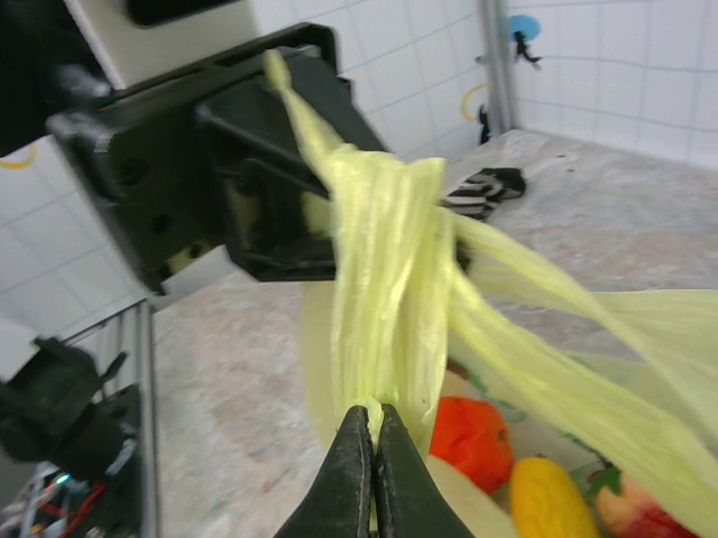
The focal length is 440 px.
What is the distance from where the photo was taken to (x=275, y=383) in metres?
0.474

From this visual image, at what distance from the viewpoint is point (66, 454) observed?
39.2 cm

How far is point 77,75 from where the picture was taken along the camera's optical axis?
0.578 feet

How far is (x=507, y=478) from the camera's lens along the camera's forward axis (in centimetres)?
29.6

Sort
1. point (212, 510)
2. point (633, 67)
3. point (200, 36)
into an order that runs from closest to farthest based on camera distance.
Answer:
1. point (200, 36)
2. point (212, 510)
3. point (633, 67)

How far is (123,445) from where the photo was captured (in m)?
0.444

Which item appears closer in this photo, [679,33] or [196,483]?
[196,483]

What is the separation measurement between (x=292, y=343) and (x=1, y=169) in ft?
1.460

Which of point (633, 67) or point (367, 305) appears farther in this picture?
point (633, 67)

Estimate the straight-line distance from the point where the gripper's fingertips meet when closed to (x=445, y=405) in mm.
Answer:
226

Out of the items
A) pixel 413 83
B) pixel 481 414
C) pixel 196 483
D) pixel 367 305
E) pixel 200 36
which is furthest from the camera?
pixel 413 83

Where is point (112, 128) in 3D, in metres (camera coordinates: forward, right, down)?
(0.107, -0.061, -0.035)

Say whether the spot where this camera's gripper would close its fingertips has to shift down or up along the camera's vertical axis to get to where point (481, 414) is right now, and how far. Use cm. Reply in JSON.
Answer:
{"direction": "down", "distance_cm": 6.5}

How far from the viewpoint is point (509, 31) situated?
29.78 inches

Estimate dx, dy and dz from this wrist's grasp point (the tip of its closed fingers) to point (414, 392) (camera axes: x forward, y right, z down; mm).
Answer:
(5, 10, -7)

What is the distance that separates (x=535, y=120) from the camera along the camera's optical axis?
80.6cm

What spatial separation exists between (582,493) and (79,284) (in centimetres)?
70.4

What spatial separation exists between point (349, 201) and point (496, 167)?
0.662 metres

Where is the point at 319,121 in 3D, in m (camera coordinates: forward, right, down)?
(0.122, -0.012, -0.041)

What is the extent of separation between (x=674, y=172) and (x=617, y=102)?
15.0cm

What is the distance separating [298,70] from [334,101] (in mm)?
16

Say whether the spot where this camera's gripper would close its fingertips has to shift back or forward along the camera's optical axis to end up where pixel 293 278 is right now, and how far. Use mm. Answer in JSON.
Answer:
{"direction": "forward", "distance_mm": 49}

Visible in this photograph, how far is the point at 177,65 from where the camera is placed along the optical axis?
0.135m

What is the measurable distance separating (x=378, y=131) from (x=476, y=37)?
24.2 centimetres

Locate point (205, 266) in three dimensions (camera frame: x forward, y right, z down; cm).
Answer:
(72.8, -26.1, -0.6)

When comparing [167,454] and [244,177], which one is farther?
[167,454]

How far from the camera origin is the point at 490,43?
0.767 metres
